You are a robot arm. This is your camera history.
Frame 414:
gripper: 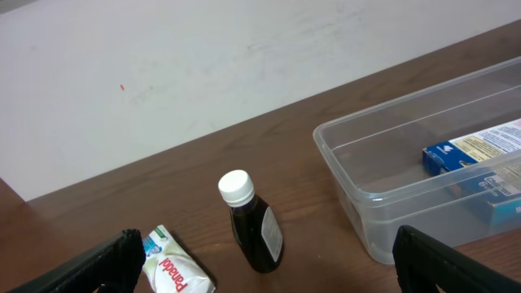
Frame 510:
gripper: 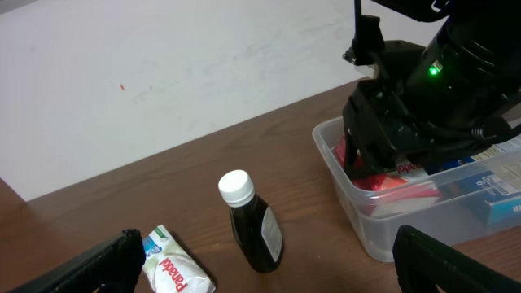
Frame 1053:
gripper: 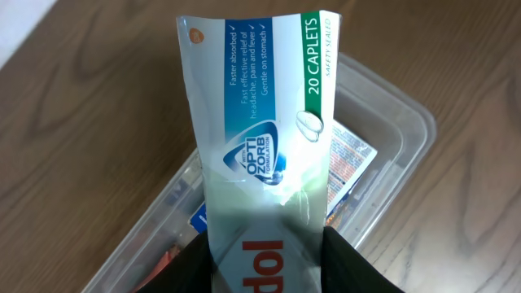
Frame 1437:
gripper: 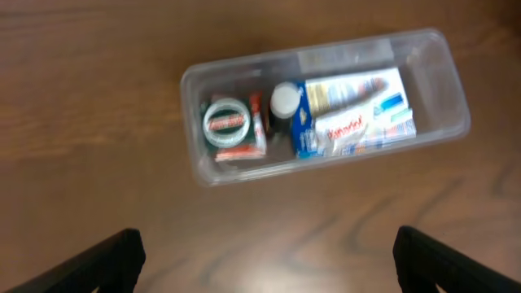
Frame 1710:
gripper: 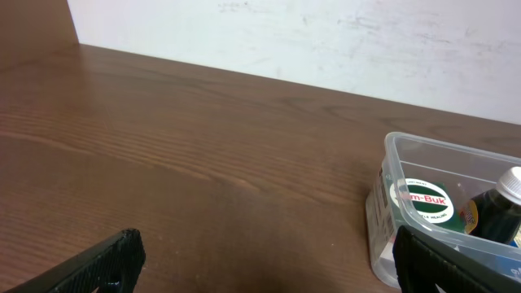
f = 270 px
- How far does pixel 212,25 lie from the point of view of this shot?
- By my estimate, pixel 212,25 is 56.2 cm from the camera.
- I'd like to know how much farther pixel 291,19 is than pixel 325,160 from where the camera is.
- Compared with pixel 325,160, pixel 291,19 is farther from the lens by 13.3 cm.
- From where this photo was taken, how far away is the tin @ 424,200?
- The tin @ 424,200 has a depth from the camera of 25.2 cm.
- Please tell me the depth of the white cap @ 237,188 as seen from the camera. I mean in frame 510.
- The white cap @ 237,188 sits 23.4 cm from the camera.
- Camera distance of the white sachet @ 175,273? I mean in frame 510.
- The white sachet @ 175,273 appears at a camera distance of 27.6 cm.
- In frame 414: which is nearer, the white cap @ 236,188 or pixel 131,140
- Checking the white cap @ 236,188 against pixel 131,140, the one with less depth is the white cap @ 236,188.
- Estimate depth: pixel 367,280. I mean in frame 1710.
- The depth of pixel 367,280 is 25.5 cm.
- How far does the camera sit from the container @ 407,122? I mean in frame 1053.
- The picture puts the container @ 407,122 at a depth of 20.4 cm.
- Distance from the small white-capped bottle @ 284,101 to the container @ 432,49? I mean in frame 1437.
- In the real scene, the container @ 432,49 and the small white-capped bottle @ 284,101 are separated by 21.4 cm, point to point.
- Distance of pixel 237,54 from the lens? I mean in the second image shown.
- The estimated depth of pixel 237,54 from the camera is 55.1 cm.
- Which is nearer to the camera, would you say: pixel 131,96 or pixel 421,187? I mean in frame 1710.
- Looking at pixel 131,96 and pixel 421,187, what sits nearer the lens is pixel 421,187.
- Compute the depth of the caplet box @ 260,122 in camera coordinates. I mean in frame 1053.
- Measured from the camera, the caplet box @ 260,122 is 7.4 cm away.
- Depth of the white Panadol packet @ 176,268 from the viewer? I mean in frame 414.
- The white Panadol packet @ 176,268 lies at roughly 27.9 cm from the camera.
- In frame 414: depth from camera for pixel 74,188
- Pixel 74,188 lies at roughly 61.0 cm from the camera.
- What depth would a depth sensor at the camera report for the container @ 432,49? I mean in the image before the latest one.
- The depth of the container @ 432,49 is 33.7 cm.
